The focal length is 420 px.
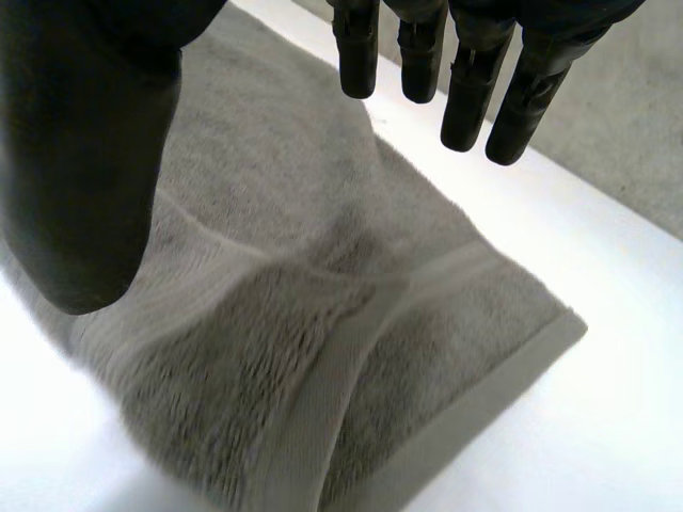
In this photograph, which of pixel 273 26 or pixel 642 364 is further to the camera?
pixel 273 26

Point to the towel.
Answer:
[352,320]

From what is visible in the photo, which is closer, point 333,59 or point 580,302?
point 580,302

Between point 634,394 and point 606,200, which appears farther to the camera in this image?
point 606,200

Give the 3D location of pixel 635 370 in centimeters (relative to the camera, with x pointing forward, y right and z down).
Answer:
(34.3, 24.5, 9.7)

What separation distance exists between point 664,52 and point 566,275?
1.060ft

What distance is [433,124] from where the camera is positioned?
0.55 meters

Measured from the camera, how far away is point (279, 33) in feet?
1.96

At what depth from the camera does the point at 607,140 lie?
56.5 centimetres

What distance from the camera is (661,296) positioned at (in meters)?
0.44

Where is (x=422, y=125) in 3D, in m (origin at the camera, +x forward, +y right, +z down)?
(0.533, 0.107, -0.162)

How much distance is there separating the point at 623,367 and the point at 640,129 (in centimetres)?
36.0

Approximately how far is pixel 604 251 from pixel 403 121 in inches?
10.96

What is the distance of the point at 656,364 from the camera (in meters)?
0.36

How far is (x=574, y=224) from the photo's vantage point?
494mm

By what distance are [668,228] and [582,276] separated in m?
0.25

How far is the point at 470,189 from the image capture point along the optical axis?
0.47 meters

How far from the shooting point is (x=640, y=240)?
52.1 cm
